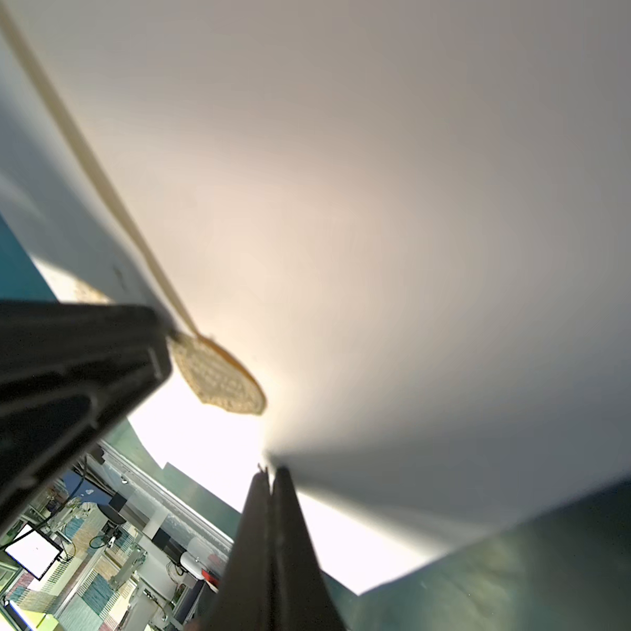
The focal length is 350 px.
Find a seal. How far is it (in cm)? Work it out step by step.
Position in the image: (218, 383)
Edges: (175, 331), (250, 414)
Size in pixels = √((250 − 175)² + (414 − 331)²) = 112 px
Physical size ≈ 2.8 cm
Distance = focal length × physical size / size in pixels = 350 × 2.8 / 112 = 8.7 cm
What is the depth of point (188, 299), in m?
0.07
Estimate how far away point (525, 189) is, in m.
0.03
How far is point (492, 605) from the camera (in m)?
0.09
